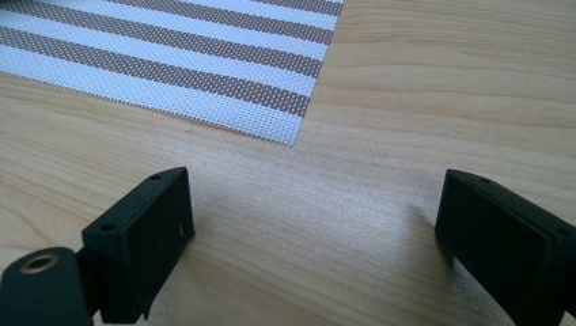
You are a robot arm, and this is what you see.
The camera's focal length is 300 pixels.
I'd like the distance from the camera to the spot at pixel (x=76, y=190). (in millimetres) Return JSON.
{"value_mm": 108}
When you look at this photo, can you tell me which of the two, the spot at pixel (x=30, y=171) or the spot at pixel (x=83, y=82), is positioned farther away from the camera that took it? Return JSON.
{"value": "spot at pixel (x=83, y=82)"}
Could you tell me how far apart the spot at pixel (x=268, y=154) and the spot at pixel (x=294, y=245) really are? (in millimetres) Return JSON.
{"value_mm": 36}
